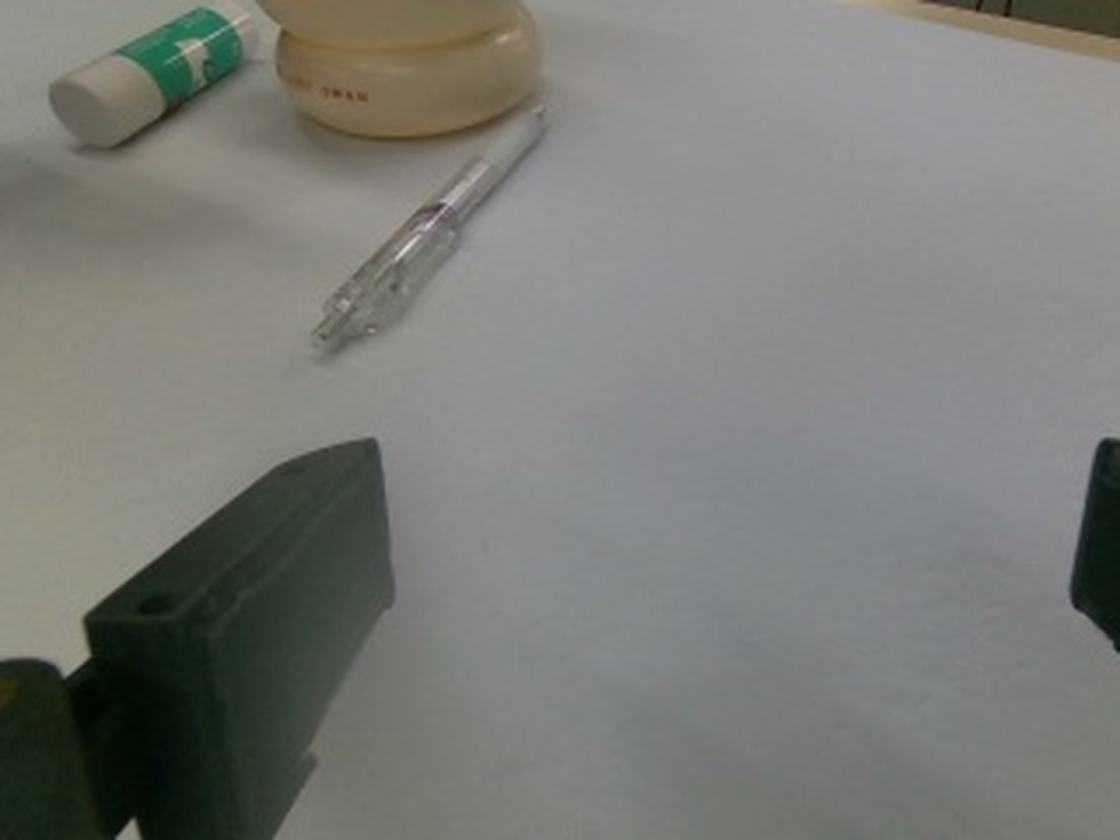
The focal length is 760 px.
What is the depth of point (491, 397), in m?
0.19
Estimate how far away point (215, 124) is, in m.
0.30
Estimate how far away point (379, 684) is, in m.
0.13
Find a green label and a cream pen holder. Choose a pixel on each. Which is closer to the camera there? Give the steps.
Green label: at (190, 54), depth ≈ 30.9 cm
Cream pen holder: at (400, 68), depth ≈ 26.2 cm
Comparison: 26.2 < 30.9
Closer: cream pen holder
